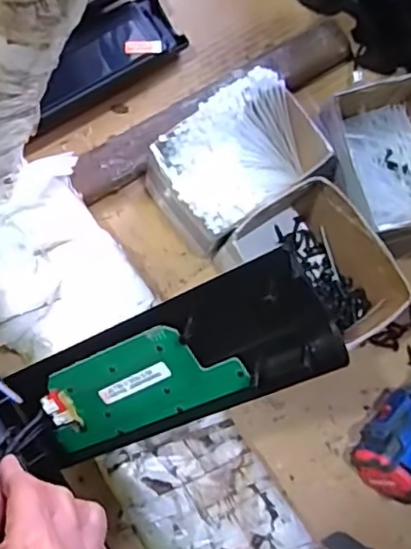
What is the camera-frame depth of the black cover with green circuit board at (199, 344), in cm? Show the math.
Edge pixels: (46, 439), (325, 307)
Actual span across the line of sight ≈ 17.6 cm
Span in pixels = √((325 − 46)² + (439 − 307)²) = 309 px
Focal length ≈ 630 px
Depth = focal length × actual span / span in pixels = 630 × 17.6 / 309 = 35.9 cm
